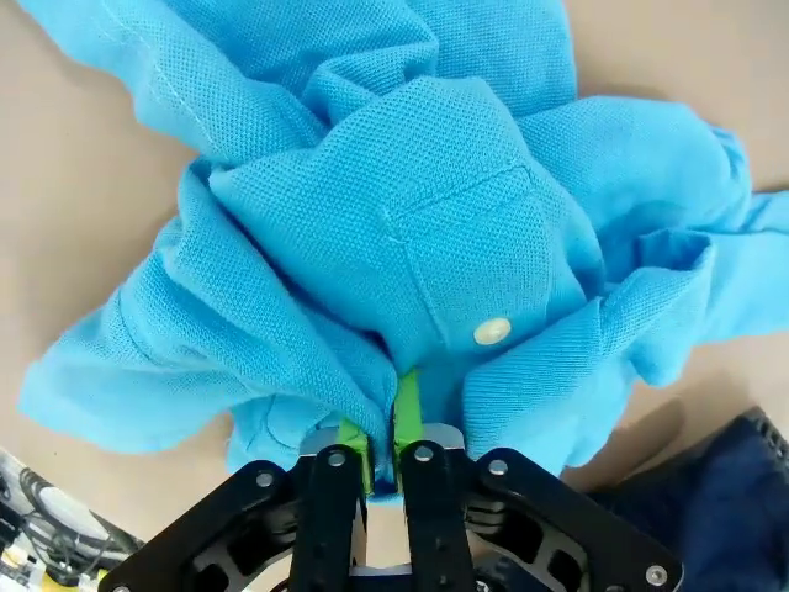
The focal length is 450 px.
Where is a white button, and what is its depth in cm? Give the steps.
Location: (492, 331)
Opposite edges: (474, 341), (509, 323)
Size in pixels = √((509 − 474)² + (341 − 323)²) = 39 px
Real size ≈ 1.2 cm
Depth = focal length × real size / size in pixels = 450 × 1.2 / 39 = 13.8 cm
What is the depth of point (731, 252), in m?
0.16
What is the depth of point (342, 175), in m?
0.10
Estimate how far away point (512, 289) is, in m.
0.12
